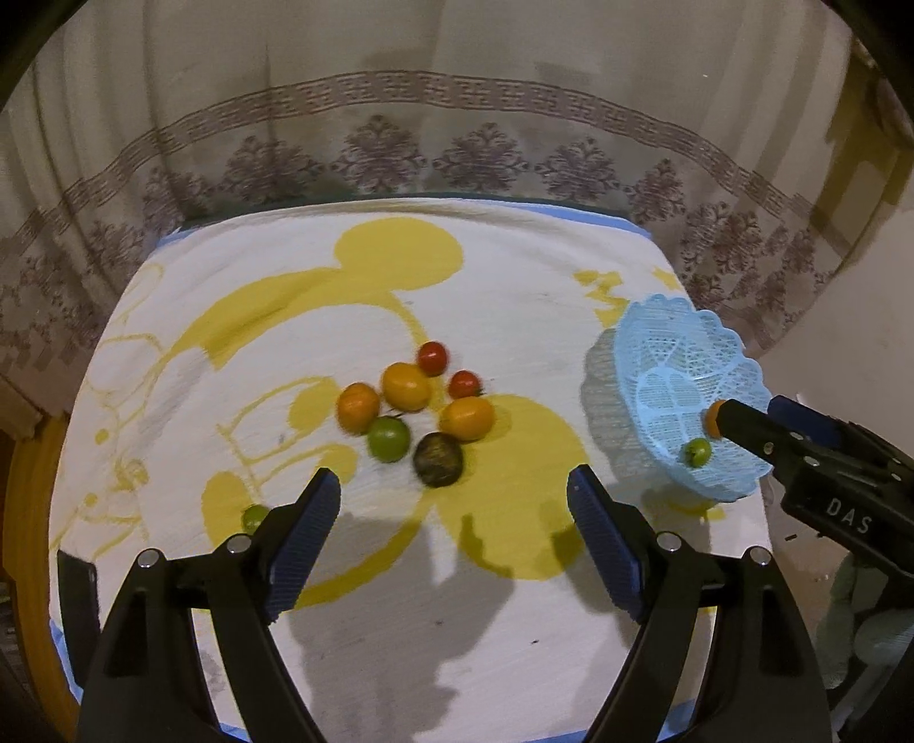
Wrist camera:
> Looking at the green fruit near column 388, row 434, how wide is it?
approx. 3 cm
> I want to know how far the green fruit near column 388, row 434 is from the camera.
approx. 25 cm
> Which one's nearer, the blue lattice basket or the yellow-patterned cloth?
the yellow-patterned cloth
